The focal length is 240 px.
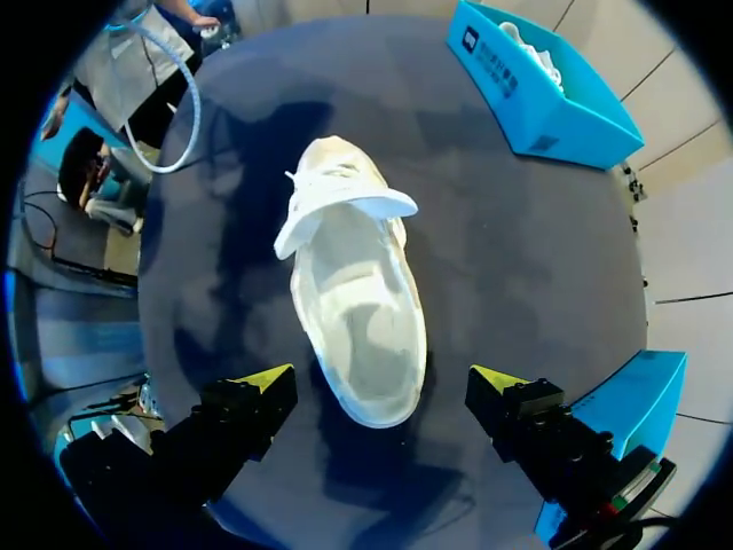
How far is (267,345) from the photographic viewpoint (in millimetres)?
252

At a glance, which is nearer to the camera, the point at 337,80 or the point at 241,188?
the point at 241,188

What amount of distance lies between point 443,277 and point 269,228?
21.6 centimetres

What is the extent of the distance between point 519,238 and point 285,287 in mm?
299

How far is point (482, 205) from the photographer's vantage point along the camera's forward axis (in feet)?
0.929

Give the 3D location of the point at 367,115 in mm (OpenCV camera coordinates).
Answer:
(-23, -244, 293)

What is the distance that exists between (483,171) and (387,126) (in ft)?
0.489

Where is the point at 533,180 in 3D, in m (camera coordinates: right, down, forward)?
(0.229, -0.155, 0.294)

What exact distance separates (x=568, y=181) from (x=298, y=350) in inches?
19.23

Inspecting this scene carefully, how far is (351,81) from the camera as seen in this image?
0.992 feet

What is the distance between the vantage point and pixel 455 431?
249mm

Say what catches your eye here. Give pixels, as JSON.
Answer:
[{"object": "shoe", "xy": [356, 311]}, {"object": "blue shoebox", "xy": [573, 138]}]

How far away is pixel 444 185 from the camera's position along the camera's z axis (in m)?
0.284

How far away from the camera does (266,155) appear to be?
279 millimetres

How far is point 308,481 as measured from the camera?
23.1 cm

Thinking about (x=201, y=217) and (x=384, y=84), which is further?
(x=384, y=84)

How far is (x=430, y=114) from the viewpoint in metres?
0.298
